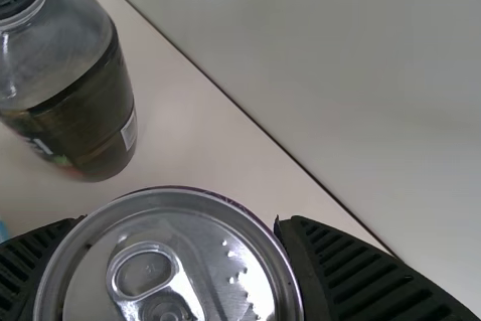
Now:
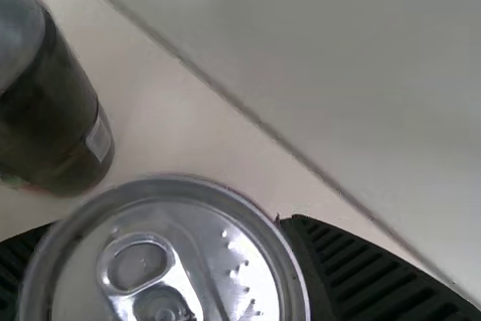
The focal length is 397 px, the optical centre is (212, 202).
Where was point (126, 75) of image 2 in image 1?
[150, 78]
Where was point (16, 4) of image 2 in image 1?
[92, 15]
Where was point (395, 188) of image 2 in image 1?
[377, 195]
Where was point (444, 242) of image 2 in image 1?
[415, 243]
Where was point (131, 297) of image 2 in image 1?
moved
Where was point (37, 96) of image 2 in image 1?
[96, 89]
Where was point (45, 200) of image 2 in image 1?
[71, 182]
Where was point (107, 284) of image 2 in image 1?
moved
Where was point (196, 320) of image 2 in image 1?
moved
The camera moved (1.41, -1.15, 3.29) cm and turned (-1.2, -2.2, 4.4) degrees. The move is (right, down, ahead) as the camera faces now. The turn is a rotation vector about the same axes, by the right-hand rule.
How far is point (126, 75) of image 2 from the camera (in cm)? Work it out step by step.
Same point in image 1: (150, 78)
Lens distortion: small
Corrected for the turn = (150, 78) rotated by (1.2, 2.2, -4.4) degrees = (156, 74)
Disparity in x = 156 - 126 = 30 px
Pixels from centre = 156 - 212 = -56 px
Depth = (focal length * move right - pixels from centre * move ahead) / disparity = (397 * 1.41 - (-56) * 3.29) / 30 = (559.77 - (-184.24)) / 30 = 744.01 / 30 = 24.8 cm
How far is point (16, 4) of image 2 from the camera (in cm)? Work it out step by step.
Same point in image 1: (92, 15)
Lens distortion: small
Corrected for the turn = (92, 15) rotated by (1.2, 2.2, -4.4) degrees = (93, 16)
Disparity in x = 93 - 16 = 77 px
Pixels from centre = 93 - 212 = -119 px
Depth = (focal length * move right - pixels from centre * move ahead) / disparity = (397 * 1.41 - (-119) * 3.29) / 77 = (559.77 - (-391.51)) / 77 = 951.28 / 77 = 12.4 cm
